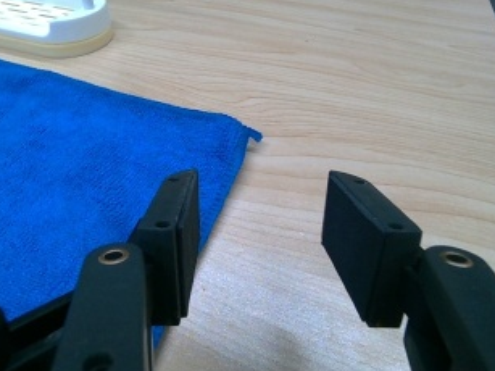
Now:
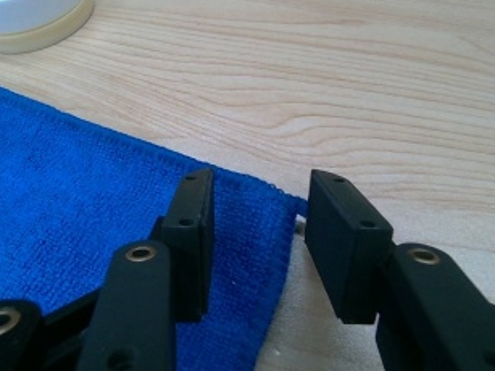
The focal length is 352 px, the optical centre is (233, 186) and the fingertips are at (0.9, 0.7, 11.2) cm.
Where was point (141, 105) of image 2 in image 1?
[150, 89]
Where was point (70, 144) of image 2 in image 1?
[104, 105]
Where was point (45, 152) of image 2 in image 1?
[87, 108]
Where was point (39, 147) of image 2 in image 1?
[82, 106]
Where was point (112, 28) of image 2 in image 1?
[127, 47]
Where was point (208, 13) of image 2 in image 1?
[194, 43]
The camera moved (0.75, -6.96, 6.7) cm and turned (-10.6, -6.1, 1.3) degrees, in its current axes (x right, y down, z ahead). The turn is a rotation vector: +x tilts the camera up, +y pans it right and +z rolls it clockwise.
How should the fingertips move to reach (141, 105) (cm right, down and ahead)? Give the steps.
In image 1: (150, 89)
Lens distortion: small
With the camera's turn undone = (150, 89) rotated by (10.6, 6.1, -1.3) degrees = (181, 19)
Disparity in y = 19 − 105 = -86 px
Pixels from centre = 19 − 186 = -167 px
Depth = (focal length × move down − pixels from centre × move ahead) ÷ disparity = (352 × (-6.96) − (-167) × 6.7) ÷ (-86) = (-2449.92 − (-1118.9)) ÷ (-86) = -1331.02 ÷ (-86) = 15.5 cm
Right of the camera = (x − centre x) × depth ÷ focal length = (141 − 233) × 15.5 ÷ 352 = -4.1 cm
Down from the camera = (y − centre y) × depth ÷ focal length = (105 − 186) × 15.5 ÷ 352 = -3.6 cm
Offset = (right, down, depth) − fingertips = (-4.1, -3.6, 15.5) − (0.9, 0.7, 11.2) = (-5.0, -4.3, 4.3) cm
Would the fingertips close on that exact spot? no
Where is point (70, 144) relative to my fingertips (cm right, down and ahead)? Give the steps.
In image 1: (104, 105)
Lens distortion: small
With the camera's turn undone = (104, 105) rotated by (10.6, 6.1, -1.3) degrees = (136, 39)
Disparity in y = 39 − 144 = -105 px
Pixels from centre = 39 − 186 = -147 px
Depth = (focal length × move down − pixels from centre × move ahead) ÷ disparity = (352 × (-6.96) − (-147) × 6.7) ÷ (-105) = (-2449.92 − (-984.9)) ÷ (-105) = -1465.02 ÷ (-105) = 14.0 cm
Right of the camera = (x − centre x) × depth ÷ focal length = (70 − 233) × 14.0 ÷ 352 = -6.5 cm
Down from the camera = (y − centre y) × depth ÷ focal length = (144 − 186) × 14.0 ÷ 352 = -1.7 cm
Offset = (right, down, depth) − fingertips = (-6.5, -1.7, 14.0) − (0.9, 0.7, 11.2) = (-7.4, -2.4, 2.8) cm
Would the fingertips close on that exact spot? no
